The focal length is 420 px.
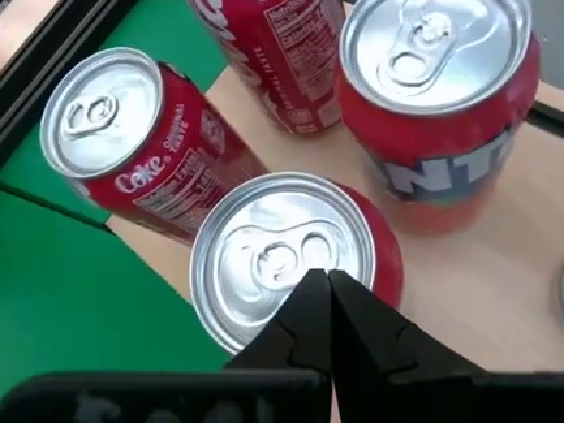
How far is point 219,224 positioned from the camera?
0.132 m

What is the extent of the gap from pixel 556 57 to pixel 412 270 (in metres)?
1.065

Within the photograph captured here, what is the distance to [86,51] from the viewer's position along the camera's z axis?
0.416 metres

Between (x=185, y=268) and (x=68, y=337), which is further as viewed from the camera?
(x=68, y=337)

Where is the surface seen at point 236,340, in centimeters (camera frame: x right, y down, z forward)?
(-1.3, 3.6, 11.8)

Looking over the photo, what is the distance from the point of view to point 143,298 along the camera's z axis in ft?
1.069

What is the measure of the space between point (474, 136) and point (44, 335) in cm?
35.3

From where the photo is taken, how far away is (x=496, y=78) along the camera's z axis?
0.117 m

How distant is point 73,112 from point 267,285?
0.110 meters

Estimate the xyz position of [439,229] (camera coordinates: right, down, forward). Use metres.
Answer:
(0.082, 0.010, 0.220)

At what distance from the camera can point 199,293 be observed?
12.7 centimetres

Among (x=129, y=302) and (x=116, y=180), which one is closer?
(x=116, y=180)

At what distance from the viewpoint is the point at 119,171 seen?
152 millimetres

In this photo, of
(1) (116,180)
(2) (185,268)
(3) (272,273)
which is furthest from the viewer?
(2) (185,268)

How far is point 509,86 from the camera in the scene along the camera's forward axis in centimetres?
11.7

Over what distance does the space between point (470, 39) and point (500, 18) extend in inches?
0.40

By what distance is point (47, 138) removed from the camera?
0.165 metres

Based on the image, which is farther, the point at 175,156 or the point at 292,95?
the point at 292,95

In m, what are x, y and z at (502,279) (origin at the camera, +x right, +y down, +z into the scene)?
(0.113, 0.035, 0.215)

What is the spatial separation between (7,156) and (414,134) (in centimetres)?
42.5

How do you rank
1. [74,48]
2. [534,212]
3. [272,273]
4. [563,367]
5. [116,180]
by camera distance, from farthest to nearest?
[74,48] > [534,212] > [563,367] > [116,180] > [272,273]

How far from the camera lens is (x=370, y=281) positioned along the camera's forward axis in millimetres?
112

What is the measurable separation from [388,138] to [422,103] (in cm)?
1.5
